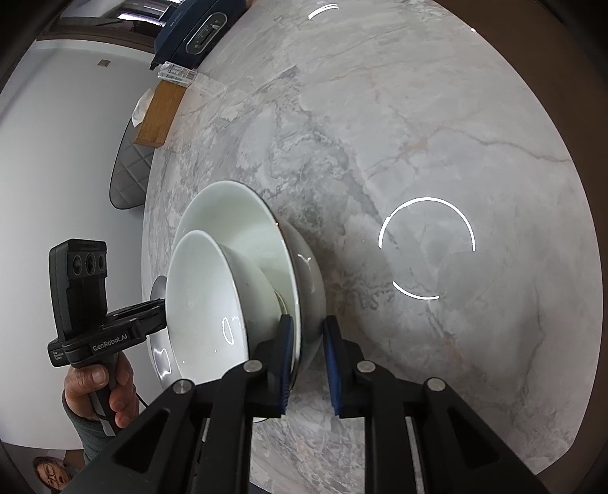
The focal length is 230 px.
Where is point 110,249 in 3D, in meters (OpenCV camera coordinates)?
(-0.870, -0.061, 0.765)

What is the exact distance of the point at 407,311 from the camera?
113 mm

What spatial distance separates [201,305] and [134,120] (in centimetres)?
67.6

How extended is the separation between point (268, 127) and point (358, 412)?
0.752 feet

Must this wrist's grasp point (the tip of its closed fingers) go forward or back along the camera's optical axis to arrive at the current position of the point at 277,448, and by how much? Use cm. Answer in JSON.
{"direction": "forward", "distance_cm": 4.1}

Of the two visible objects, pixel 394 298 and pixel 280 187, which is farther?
pixel 280 187

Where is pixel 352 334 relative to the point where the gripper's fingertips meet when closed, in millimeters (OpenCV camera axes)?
(27, 6, 4)

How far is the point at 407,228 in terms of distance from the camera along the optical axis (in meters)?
0.114

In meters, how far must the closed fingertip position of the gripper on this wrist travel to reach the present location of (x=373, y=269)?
0.050

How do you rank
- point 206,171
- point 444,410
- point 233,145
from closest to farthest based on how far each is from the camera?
point 444,410 → point 233,145 → point 206,171

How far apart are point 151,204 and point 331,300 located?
567 millimetres

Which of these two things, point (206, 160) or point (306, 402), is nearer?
point (306, 402)

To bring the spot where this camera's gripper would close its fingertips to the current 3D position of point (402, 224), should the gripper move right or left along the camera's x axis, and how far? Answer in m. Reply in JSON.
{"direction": "right", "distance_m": 0.051}

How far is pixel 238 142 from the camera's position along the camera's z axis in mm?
227

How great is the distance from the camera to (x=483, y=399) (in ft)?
0.256

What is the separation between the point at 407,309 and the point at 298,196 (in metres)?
0.107

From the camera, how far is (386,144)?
0.122 m

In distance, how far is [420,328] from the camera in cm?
10.7

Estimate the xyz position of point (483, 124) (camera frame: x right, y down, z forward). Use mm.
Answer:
(98, -76, 82)

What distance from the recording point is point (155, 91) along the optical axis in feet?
1.385

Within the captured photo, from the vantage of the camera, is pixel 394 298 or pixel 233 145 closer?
pixel 394 298

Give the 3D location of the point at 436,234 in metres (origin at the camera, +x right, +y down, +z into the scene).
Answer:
(0.067, -0.015, 0.104)

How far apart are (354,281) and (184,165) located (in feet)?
1.192

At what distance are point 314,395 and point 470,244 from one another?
13.8 cm

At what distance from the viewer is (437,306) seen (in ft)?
0.335

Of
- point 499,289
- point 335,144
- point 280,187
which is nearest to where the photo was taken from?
point 499,289

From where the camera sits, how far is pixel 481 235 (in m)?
0.089
